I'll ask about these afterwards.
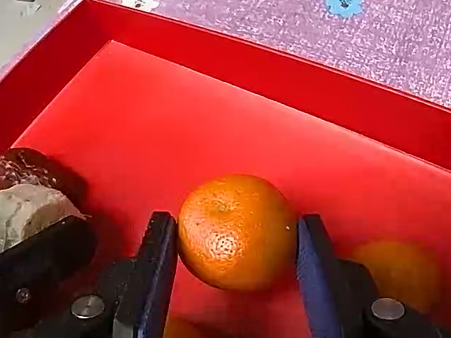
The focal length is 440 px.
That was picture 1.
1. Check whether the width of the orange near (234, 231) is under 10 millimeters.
Nope.
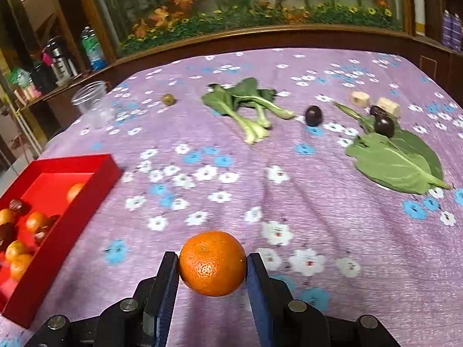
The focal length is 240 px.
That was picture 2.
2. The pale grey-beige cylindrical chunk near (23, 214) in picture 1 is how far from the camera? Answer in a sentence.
The pale grey-beige cylindrical chunk near (23, 214) in picture 1 sits 131 millimeters from the camera.
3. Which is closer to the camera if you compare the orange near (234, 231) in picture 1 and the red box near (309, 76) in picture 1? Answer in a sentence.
Weighing the orange near (234, 231) in picture 1 against the red box near (309, 76) in picture 1 for camera distance, the nearer is the orange.
